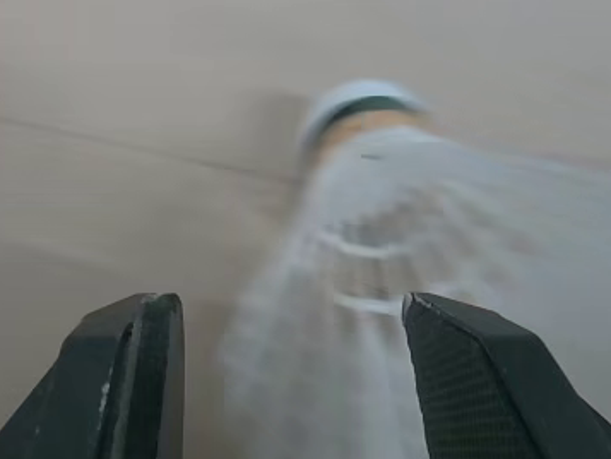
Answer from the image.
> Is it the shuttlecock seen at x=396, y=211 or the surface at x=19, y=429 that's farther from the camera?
The shuttlecock seen at x=396, y=211.
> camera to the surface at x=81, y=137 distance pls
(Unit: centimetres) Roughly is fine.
Around 13cm.
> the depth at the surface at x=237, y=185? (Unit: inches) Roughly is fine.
Its depth is about 5in.
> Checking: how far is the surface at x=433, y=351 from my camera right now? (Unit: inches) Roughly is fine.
Roughly 4in.
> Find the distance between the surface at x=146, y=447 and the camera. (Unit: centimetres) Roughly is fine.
6cm, roughly.
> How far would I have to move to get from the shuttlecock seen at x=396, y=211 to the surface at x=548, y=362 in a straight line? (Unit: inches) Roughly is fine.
Best guess: 3in.
